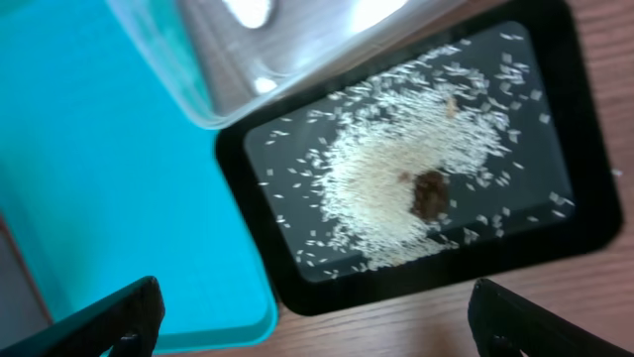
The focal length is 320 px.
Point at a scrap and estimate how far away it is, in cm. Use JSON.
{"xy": [429, 194], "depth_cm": 26.0}
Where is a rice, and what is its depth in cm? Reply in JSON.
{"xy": [396, 188], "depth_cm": 28.2}
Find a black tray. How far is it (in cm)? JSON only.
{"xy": [584, 238], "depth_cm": 24.2}
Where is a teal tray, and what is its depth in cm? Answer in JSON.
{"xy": [99, 178], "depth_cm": 35.0}
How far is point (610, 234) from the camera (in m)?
0.23
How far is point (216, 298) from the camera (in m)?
0.36
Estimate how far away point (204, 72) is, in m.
0.29
